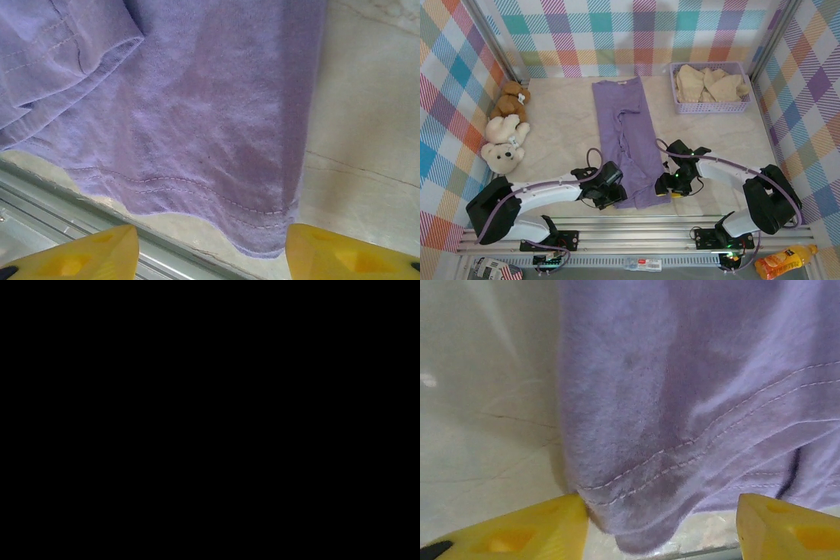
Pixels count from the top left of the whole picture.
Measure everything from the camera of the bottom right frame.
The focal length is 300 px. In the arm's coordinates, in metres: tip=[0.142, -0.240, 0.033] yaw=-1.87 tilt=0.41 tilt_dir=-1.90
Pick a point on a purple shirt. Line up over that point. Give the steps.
Purple shirt: at (725, 364)
Spot straight below the gripper: (660, 507)
Error right in the picture ≈ 0.021 m
Error up in the picture ≈ 0.043 m
Picture right, in the arm's axes = (cos(yaw), sin(yaw)) = (cos(-1.87), sin(-1.87)) = (-0.295, -0.956)
Picture up, in the arm's axes = (-sin(yaw), cos(yaw)) = (0.956, -0.295)
Move = error right × picture right + error up × picture up = 0.021 × (-0.295, -0.956) + 0.043 × (0.956, -0.295) = (0.035, -0.033) m
Goal = tip + move = (0.142, -0.240) + (0.035, -0.033) = (0.177, -0.273) m
Distance to move = √(0.035² + (-0.033)²) = 0.048 m
Lined up before moving (within 0.02 m)? 0.048 ≥ 0.02, so no
